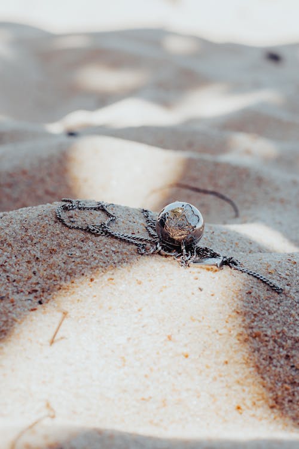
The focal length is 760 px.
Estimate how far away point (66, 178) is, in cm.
40.1
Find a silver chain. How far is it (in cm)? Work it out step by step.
Pixel: (152, 239)
Edges: (57, 207), (281, 290)
Size in the image = sqrt((281 - 57)**2 + (290 - 207)**2) = 239 px
Physical size ~ 8.9 cm
Distance = focal length * physical size / size in the image = 760 * 8.9 / 239 = 28.3 cm
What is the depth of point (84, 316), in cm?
24.9
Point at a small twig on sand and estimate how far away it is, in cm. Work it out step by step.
Pixel: (58, 327)
Edges: (50, 345), (66, 312)
Size in the image = sqrt((66 - 50)**2 + (345 - 312)**2) = 37 px
Physical size ~ 1.2 cm
Distance = focal length * physical size / size in the image = 760 * 1.2 / 37 = 24.6 cm
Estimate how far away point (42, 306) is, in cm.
25.1
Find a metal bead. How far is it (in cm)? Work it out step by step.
Pixel: (180, 224)
Edges: (155, 225), (204, 224)
Size in the image = sqrt((204 - 155)**2 + (225 - 224)**2) = 49 px
Physical size ~ 1.7 cm
Distance = focal length * physical size / size in the image = 760 * 1.7 / 49 = 26.4 cm
